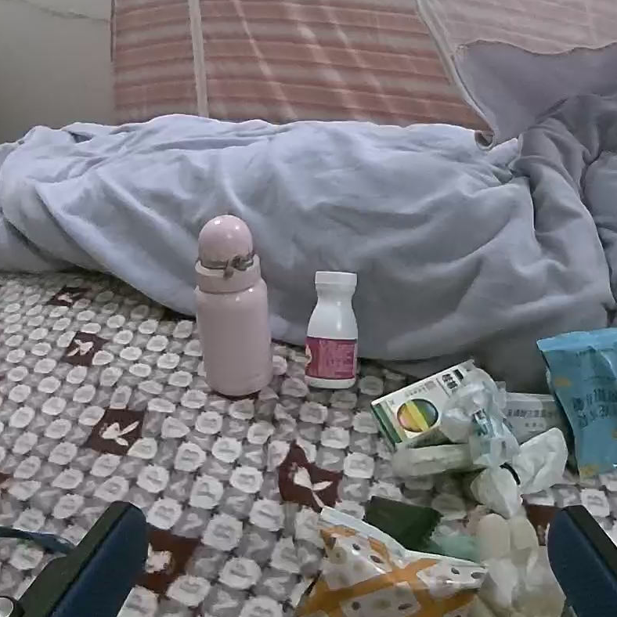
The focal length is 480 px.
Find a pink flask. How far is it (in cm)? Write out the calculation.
Position in the image: (231, 305)
Opposite edges: (196, 308), (268, 303)
Size in the image = sqrt((268 - 196)^2 + (308 - 303)^2) = 72 px
True size ≈ 6.4 cm
Distance = focal length * true size / size in the image = 480 * 6.4 / 72 = 42.7 cm
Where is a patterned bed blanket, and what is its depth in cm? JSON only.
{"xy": [41, 432], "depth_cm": 38.4}
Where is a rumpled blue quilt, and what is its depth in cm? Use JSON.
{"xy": [433, 229], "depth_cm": 41.3}
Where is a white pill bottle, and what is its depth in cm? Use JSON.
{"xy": [331, 330], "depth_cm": 44.2}
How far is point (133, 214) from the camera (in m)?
0.555
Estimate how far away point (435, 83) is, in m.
1.229
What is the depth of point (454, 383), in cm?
41.1
